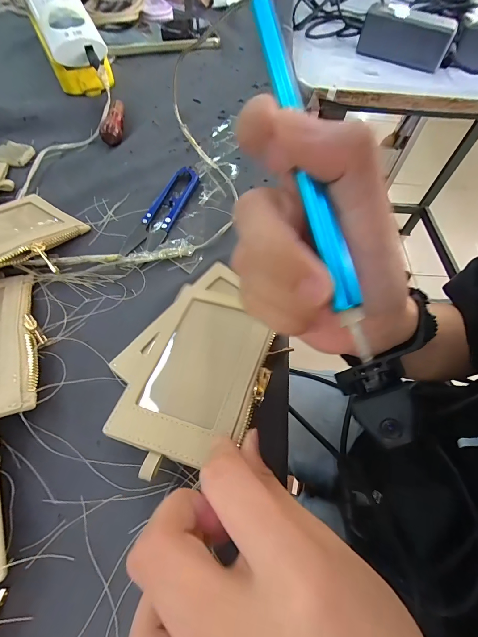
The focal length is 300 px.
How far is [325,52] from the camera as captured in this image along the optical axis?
1.558 feet

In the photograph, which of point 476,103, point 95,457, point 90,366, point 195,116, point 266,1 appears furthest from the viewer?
point 476,103

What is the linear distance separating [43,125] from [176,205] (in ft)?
0.615

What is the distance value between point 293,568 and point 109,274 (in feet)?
0.701

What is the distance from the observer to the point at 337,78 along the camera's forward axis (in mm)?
433

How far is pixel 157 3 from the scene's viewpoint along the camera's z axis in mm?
469

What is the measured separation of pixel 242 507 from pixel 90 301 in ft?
0.592

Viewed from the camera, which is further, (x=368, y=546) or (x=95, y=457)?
(x=368, y=546)

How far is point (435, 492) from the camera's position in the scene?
24.7 centimetres

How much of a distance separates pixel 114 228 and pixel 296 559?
0.255 m

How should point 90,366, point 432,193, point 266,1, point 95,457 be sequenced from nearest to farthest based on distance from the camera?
point 266,1 → point 95,457 → point 90,366 → point 432,193

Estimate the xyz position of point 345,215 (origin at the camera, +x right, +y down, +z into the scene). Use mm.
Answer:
(38, -36, 105)

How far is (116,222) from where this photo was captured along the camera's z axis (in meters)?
0.261

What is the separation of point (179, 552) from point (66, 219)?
0.259 m

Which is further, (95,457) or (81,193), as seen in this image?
(81,193)

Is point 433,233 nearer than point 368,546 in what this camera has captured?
No

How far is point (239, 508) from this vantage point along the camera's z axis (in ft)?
0.320

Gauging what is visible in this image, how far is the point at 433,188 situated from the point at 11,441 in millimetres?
1497

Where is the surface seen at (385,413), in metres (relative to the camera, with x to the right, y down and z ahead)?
(0.081, 0.053, 0.161)

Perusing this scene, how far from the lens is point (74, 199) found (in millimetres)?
274

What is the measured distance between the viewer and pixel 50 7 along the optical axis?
0.326m

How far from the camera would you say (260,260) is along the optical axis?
0.335ft

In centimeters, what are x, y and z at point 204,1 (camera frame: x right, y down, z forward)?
(-5.5, -51.6, 50.6)
